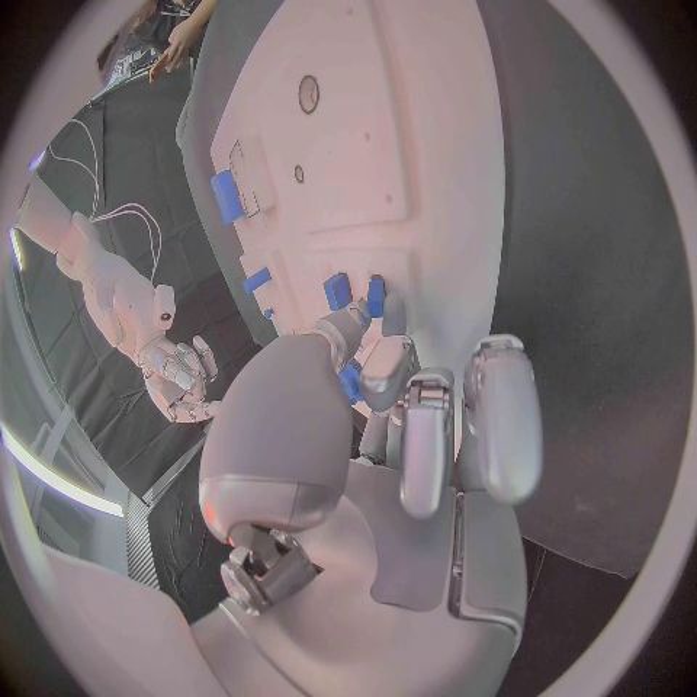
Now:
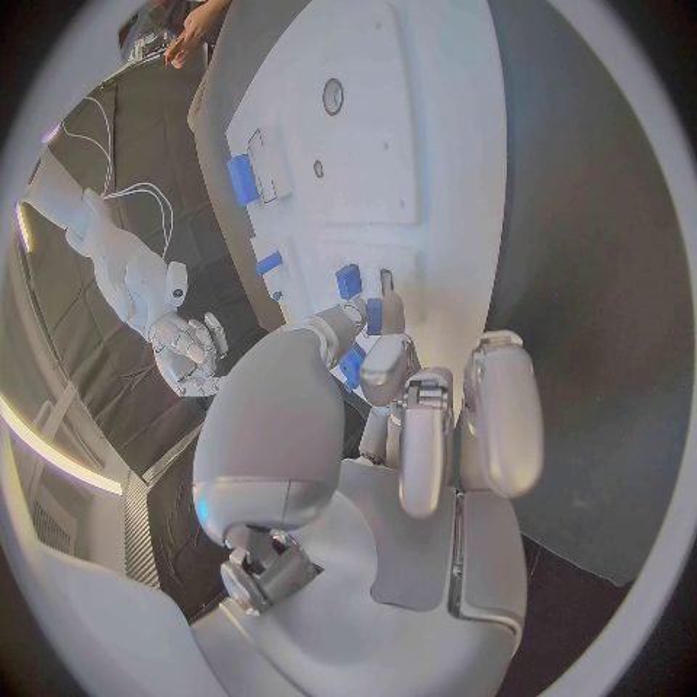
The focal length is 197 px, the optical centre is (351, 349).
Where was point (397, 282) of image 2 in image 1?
[389, 287]
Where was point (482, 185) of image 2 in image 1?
[478, 170]
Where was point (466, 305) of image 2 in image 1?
[467, 306]
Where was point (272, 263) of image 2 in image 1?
[261, 279]
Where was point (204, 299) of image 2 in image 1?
[193, 321]
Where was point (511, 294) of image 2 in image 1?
[516, 289]
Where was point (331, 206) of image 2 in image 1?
[315, 212]
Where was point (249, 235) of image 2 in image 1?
[237, 253]
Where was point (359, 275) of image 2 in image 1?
[348, 283]
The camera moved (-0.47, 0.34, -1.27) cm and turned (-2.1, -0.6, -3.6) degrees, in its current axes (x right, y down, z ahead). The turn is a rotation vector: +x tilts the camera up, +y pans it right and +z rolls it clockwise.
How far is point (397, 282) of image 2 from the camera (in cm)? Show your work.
In image 1: (389, 287)
Lens distortion: too large to triangulate
Depth by eye ~ 14.4 cm
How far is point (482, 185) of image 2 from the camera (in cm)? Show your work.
In image 1: (478, 170)
Lens distortion: too large to triangulate
Depth by eye ~ 7.6 cm
